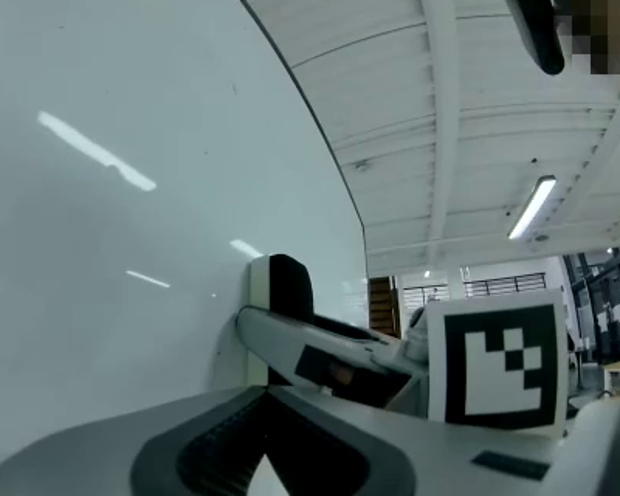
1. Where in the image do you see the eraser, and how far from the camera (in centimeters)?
(289, 287), 19 centimeters
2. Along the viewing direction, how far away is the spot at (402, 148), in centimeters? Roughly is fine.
Depth: 183 centimeters.
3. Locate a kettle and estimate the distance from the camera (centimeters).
There isn't a kettle in this view.
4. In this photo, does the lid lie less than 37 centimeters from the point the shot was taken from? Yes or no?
I don't see any lid in this image.
